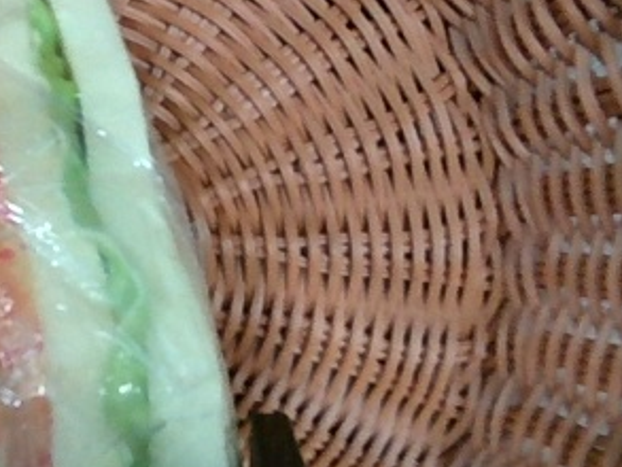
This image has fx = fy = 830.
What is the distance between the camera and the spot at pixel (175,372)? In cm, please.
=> Maybe 13.3 centimetres.
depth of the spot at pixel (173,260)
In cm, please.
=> Approximately 13.9 centimetres.
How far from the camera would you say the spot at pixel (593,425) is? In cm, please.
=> Depth: 18.8 centimetres.
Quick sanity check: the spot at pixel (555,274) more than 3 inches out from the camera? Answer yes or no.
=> Yes.
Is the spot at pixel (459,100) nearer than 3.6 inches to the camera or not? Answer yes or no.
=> No.
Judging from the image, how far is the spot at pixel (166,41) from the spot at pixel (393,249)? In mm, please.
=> Estimated: 74 millimetres.
